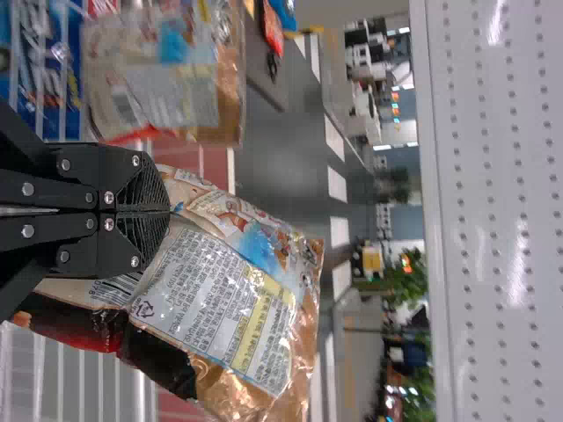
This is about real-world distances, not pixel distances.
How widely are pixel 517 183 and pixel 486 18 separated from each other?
0.156m

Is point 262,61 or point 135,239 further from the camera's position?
point 262,61

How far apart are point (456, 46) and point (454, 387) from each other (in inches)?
12.06

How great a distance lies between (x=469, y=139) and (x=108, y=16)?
0.362 metres

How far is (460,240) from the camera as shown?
11.79 inches

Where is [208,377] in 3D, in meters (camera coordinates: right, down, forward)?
(-0.035, 0.077, 0.156)

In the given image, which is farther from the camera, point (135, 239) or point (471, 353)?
point (471, 353)

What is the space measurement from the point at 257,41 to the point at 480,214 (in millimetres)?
1217

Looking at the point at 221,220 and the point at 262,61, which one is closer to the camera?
the point at 221,220

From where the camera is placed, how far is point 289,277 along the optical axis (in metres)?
0.212

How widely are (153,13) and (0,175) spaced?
0.972 feet

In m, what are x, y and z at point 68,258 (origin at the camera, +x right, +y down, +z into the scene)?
(-0.073, 0.017, 0.115)

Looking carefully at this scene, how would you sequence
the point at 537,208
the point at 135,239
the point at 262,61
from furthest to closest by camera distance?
the point at 262,61, the point at 537,208, the point at 135,239

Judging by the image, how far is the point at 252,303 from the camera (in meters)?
0.180

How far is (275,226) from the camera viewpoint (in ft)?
0.748

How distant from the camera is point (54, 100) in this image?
39.3 centimetres

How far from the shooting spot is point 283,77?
5.214ft

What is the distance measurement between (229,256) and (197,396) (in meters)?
0.067

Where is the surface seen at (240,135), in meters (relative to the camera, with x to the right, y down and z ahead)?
(-0.043, -0.070, 0.330)

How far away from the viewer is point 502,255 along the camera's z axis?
28.9 cm

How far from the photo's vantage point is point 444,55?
1.059 feet

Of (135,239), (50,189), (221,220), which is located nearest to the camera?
(50,189)

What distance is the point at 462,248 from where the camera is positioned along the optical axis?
0.979 ft
